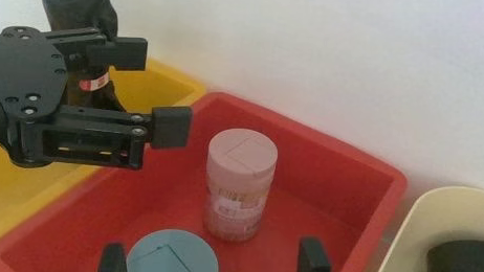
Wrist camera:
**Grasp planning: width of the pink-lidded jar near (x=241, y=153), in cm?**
4 cm.

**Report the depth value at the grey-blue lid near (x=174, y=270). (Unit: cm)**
22 cm.

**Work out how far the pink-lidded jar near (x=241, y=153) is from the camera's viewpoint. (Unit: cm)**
29 cm.

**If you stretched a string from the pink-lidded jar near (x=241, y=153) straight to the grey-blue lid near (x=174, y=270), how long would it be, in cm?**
11 cm.

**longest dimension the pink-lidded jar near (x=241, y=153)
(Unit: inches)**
4 in.

